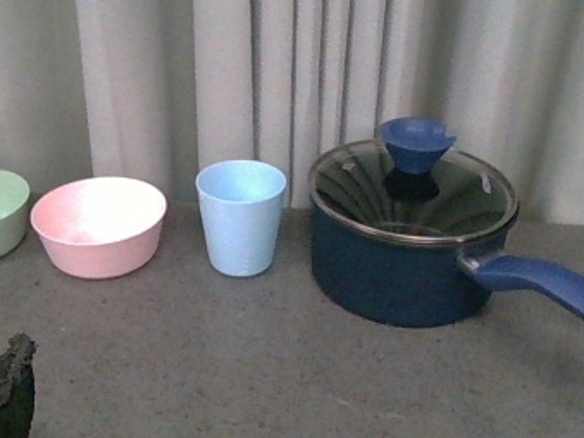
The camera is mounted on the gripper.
Quick one: depth of pixel column 111, row 6? Reply in plain English.
Answer: Pixel column 111, row 6 has a depth from the camera of 59 cm.
Need depth of pixel column 159, row 388 from the camera. Reply in plain English.
Answer: The z-distance from the camera to pixel column 159, row 388 is 48 cm.
Which is the closer of the two, pixel column 533, row 64 or pixel column 183, row 378? Reply in plain English.
Answer: Between pixel column 533, row 64 and pixel column 183, row 378, the one more in the foreground is pixel column 183, row 378.
Depth reading at pixel column 118, row 73? Reply in plain English.
Answer: The distance between the lens and pixel column 118, row 73 is 62 cm.
Is pixel column 186, row 309 less than 30 cm away from where the picture was taken? (Y/N)
Answer: N.
Can you tell how far pixel column 502, row 7 is from the camera? Reply in plain English.
Answer: In this image, the depth of pixel column 502, row 7 is roughly 60 cm.
Let me check the distance from pixel column 118, row 73 to pixel column 183, row 378. Reply in plain English.
Answer: The distance separating pixel column 118, row 73 and pixel column 183, row 378 is roughly 30 cm.
